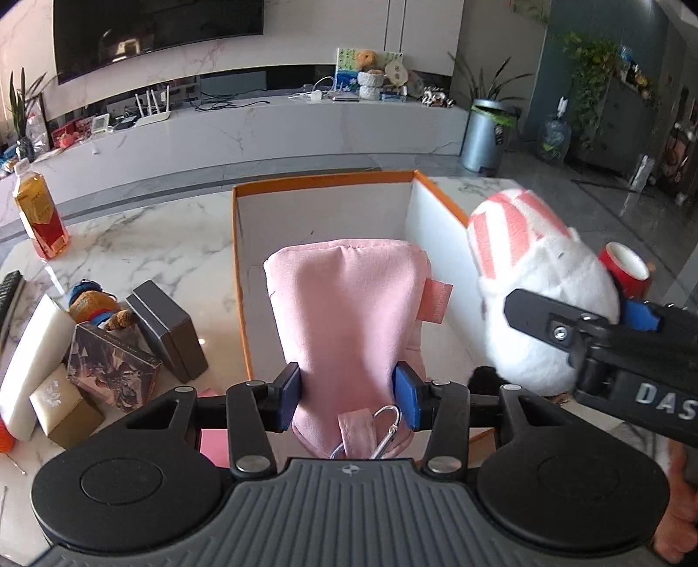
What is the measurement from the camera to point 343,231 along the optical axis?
0.362 meters

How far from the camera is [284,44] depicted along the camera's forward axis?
132.2 centimetres

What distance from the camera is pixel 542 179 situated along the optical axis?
70.19 inches

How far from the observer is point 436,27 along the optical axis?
1.395 m

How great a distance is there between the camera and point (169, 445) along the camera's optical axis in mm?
61

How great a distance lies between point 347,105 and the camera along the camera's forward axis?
1463 millimetres

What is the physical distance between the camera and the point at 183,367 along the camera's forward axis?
0.830 ft

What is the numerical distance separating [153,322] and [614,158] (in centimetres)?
338.2

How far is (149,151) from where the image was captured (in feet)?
4.271

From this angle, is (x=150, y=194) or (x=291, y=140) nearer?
(x=150, y=194)

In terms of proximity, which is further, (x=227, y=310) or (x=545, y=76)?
(x=545, y=76)

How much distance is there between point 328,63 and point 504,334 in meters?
1.846

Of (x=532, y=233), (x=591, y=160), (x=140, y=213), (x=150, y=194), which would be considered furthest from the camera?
(x=591, y=160)

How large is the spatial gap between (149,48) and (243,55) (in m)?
0.514

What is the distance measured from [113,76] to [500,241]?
2001 mm

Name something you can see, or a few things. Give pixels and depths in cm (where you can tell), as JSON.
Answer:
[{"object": "orange-drink bottle", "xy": [39, 214]}, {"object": "orange-rimmed box", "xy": [325, 180], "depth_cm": 32.4}, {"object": "little brown plush toy", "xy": [94, 305], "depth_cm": 25.7}, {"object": "pink fabric pouch", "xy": [349, 323], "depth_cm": 14.3}]

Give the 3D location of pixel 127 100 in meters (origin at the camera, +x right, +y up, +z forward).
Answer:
(-1.209, 1.045, 1.232)

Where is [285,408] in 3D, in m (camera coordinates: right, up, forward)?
(-0.022, -0.039, 0.104)
